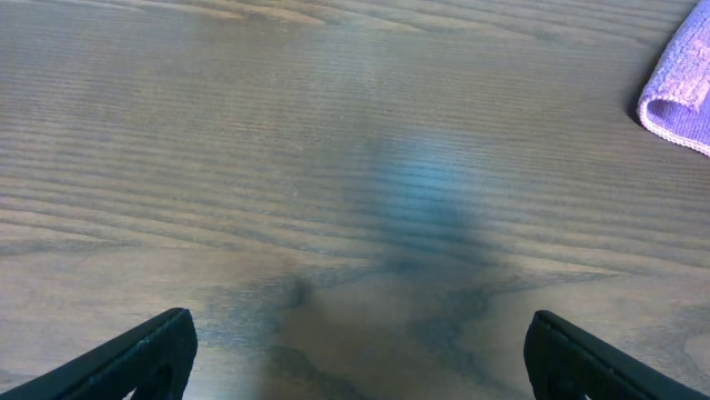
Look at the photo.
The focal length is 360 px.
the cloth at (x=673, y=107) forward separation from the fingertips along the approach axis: 0.174 metres
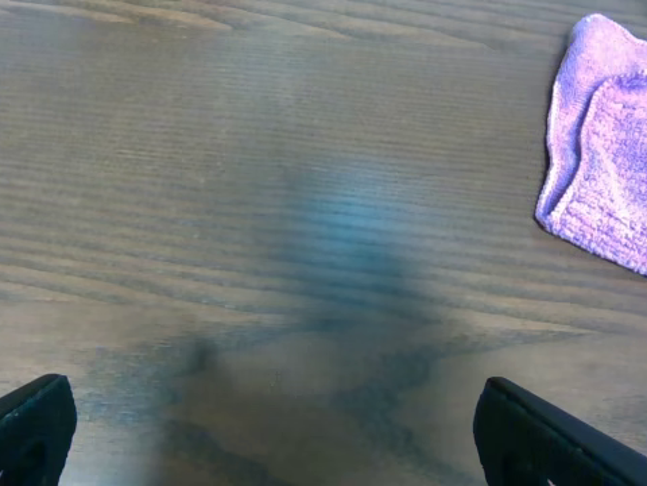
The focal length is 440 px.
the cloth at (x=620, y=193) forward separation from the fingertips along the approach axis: 0.140 metres
